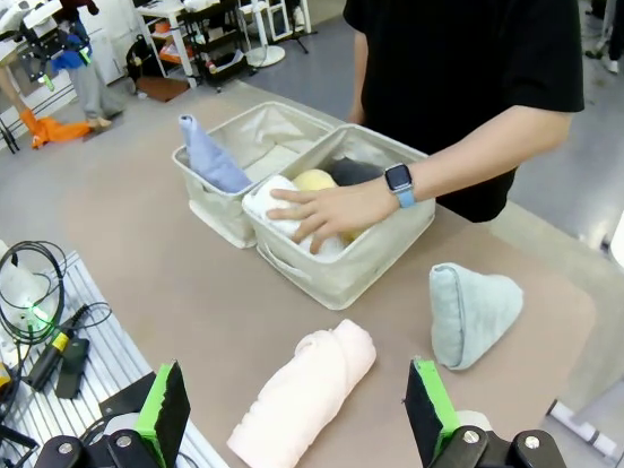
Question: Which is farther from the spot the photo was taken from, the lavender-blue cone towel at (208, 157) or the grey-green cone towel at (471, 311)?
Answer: The lavender-blue cone towel

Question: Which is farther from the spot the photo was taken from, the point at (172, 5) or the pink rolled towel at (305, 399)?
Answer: The point at (172, 5)

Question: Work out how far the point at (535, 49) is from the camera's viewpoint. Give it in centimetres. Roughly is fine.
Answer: 48 cm

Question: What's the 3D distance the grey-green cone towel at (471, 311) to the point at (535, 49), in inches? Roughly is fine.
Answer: 15 in

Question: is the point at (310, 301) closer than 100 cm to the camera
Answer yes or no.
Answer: Yes

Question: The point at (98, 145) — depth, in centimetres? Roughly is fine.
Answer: 288 cm

